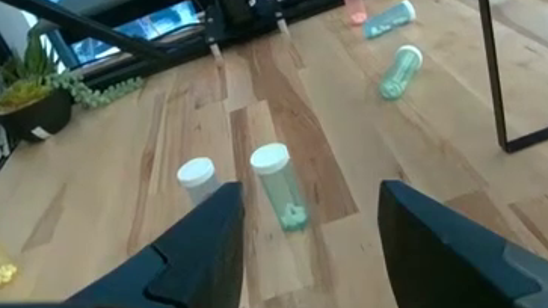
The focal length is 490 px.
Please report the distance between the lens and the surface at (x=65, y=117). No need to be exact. 0.68 metres
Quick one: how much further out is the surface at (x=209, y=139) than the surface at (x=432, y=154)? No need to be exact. 0.13 metres
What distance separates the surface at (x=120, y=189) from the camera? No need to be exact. 0.49 metres
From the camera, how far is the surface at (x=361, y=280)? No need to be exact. 0.30 metres
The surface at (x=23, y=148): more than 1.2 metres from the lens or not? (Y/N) N
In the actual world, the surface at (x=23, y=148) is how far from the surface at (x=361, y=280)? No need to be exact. 0.54 metres
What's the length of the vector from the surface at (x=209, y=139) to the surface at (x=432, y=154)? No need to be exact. 0.23 metres
